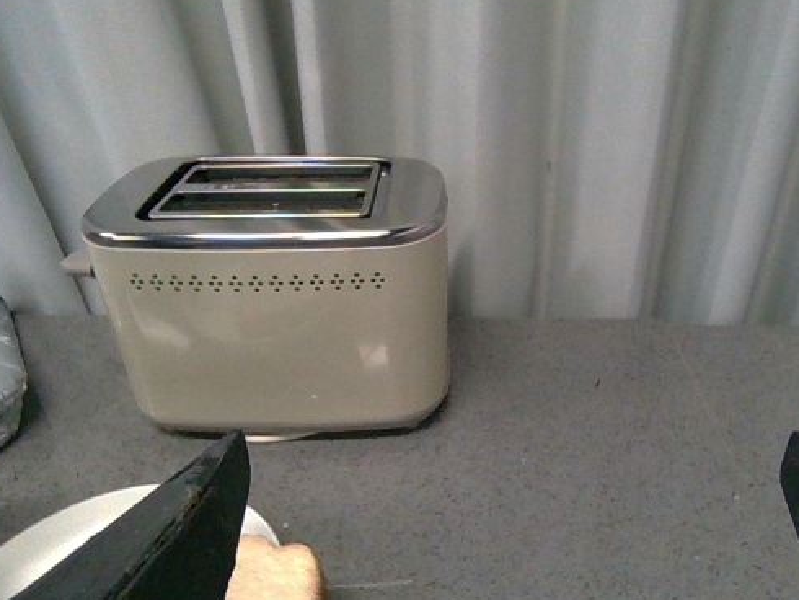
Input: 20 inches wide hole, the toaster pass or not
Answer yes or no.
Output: Yes.
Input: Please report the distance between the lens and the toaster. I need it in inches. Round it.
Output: It's about 17 inches away.
